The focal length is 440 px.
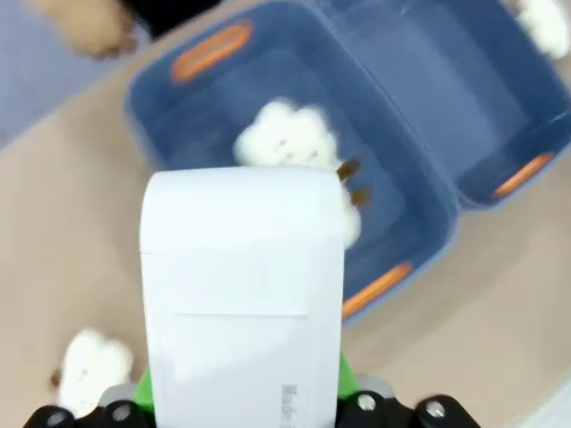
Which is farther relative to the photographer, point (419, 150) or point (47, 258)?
point (47, 258)

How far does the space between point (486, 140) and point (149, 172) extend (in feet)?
1.242

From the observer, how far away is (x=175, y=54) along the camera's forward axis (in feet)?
1.226

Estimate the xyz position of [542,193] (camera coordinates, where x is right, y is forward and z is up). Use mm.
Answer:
(312, 463, 28)

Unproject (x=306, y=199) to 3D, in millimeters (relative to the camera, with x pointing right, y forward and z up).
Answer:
(5, 97, 3)

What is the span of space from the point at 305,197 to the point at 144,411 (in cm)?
7.0

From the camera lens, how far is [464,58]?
1.566ft

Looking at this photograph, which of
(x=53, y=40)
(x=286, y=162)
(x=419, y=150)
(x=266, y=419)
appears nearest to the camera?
(x=266, y=419)

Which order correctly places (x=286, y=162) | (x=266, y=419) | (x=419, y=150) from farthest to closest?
(x=286, y=162) → (x=419, y=150) → (x=266, y=419)

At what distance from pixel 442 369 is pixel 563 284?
18.9 centimetres

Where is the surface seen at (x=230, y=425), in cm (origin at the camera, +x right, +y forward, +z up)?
(-1.3, 9.7, -5.2)

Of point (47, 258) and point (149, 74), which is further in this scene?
point (47, 258)

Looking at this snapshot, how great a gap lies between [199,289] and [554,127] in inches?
18.67

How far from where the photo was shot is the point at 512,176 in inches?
16.03

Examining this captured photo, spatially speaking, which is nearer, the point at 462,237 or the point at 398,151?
the point at 398,151

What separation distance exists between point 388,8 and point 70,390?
1.805ft

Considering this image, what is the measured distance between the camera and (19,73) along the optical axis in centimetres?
132.9

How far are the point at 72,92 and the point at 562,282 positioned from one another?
146.4 centimetres

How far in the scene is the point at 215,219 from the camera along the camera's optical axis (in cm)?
9.4

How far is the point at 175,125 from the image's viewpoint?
44.2 centimetres

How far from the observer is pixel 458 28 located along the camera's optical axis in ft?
1.573

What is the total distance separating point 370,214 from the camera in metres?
0.441

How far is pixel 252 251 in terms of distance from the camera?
3.69 inches
